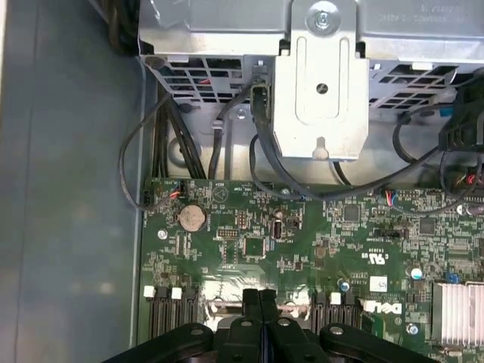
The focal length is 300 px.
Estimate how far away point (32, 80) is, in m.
0.112
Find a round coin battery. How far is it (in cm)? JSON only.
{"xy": [191, 218], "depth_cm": 22.8}
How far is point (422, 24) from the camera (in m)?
0.153
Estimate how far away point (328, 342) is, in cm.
10.5
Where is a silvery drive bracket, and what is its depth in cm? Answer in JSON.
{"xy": [321, 97], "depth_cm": 15.3}
